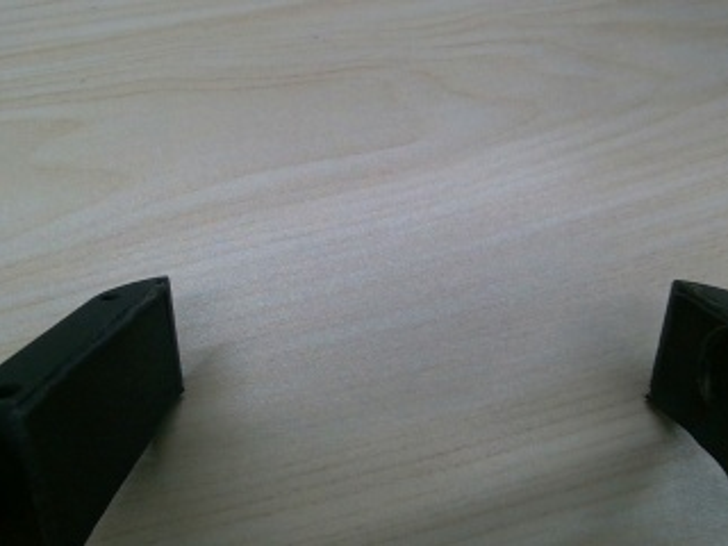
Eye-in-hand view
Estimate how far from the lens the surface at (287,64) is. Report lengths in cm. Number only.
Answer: 14.2
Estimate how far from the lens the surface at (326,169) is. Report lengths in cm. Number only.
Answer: 12.6
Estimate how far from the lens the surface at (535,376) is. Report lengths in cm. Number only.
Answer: 10.4
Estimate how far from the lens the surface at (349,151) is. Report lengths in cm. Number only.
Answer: 12.9
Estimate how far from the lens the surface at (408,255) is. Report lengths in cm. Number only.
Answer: 11.6
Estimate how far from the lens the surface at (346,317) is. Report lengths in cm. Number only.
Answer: 11.0
